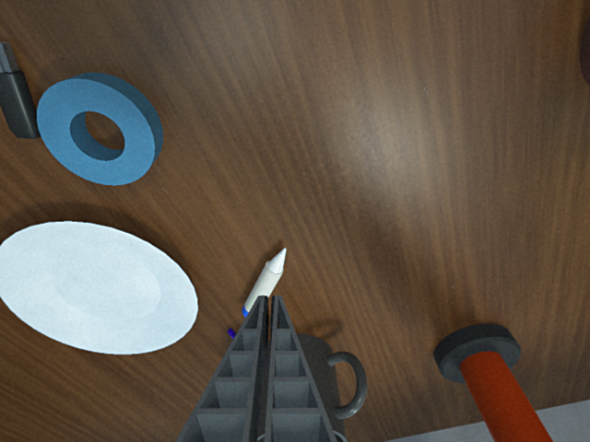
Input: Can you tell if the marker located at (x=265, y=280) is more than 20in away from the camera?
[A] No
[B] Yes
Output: [A]
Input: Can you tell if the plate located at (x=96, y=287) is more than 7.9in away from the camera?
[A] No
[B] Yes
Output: [B]
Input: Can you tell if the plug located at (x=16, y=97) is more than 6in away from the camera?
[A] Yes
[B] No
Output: [A]
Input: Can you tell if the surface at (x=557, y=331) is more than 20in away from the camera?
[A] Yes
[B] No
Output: [B]
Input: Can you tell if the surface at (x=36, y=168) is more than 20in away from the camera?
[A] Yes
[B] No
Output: [B]
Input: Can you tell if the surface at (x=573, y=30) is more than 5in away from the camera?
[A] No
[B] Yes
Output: [B]
